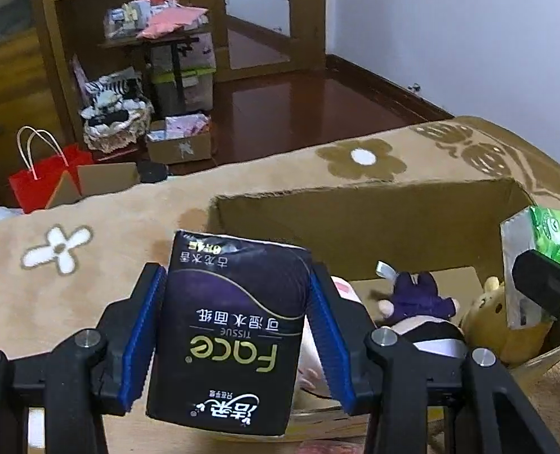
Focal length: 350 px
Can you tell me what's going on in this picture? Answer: A robot gripper is holding a dark tissue pack in front of an open cardboard box with soft toys in it, on a beige flowered cover.
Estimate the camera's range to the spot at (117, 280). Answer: 12.2 inches
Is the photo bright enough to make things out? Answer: Yes, it's fairly well lit
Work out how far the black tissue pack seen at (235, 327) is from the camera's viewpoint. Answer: 3.9 inches
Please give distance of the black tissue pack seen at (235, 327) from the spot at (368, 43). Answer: 79.3 inches
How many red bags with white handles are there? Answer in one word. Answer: One
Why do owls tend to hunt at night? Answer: Their keen hearing and good low-light vision help them catch prey that is active in the dark.
